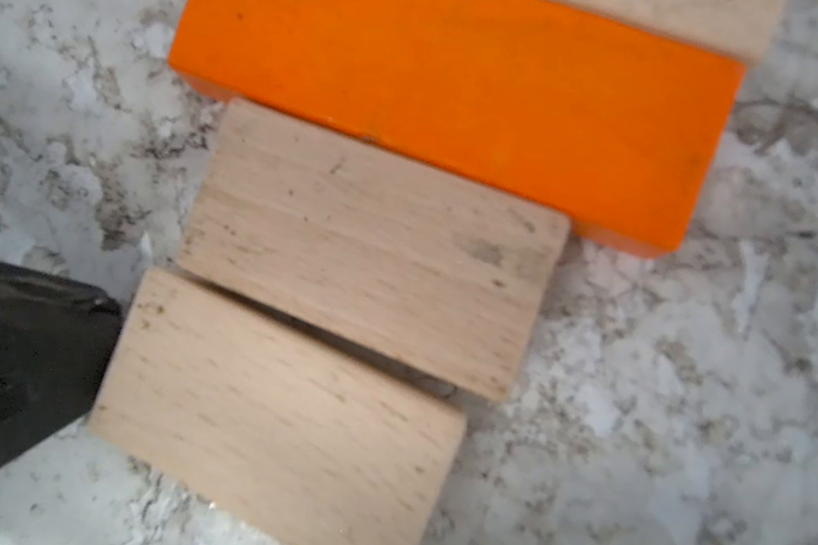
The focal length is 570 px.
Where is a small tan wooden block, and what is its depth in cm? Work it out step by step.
Pixel: (289, 432)
Edges: (114, 356), (432, 509)
Apparent size = √((432 - 114)² + (509 - 356)²) = 353 px
Physical size ≈ 5.8 cm
Depth = focal length × physical size / apparent size = 570 × 5.8 / 353 = 9.4 cm
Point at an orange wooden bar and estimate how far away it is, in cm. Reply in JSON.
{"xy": [492, 82], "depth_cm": 8.9}
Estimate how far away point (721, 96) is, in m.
0.084
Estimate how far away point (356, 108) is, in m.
0.093
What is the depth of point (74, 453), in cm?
11.2
